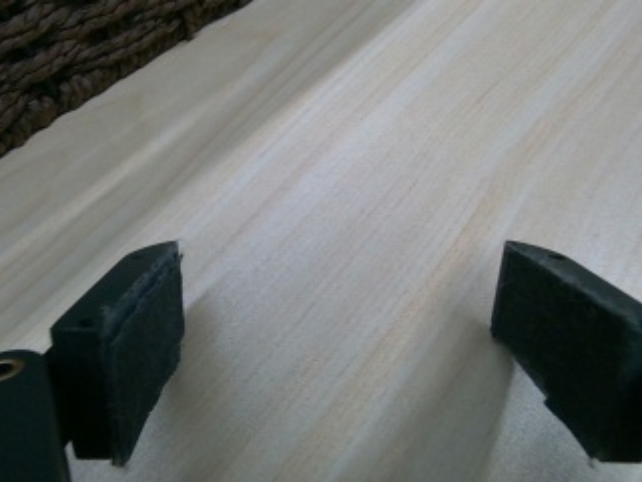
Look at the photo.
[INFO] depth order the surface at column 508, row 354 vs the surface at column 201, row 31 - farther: surface at column 201, row 31
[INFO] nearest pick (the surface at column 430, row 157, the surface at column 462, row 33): surface at column 430, row 157
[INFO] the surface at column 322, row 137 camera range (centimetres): 13.6
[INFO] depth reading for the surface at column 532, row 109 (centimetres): 14.6
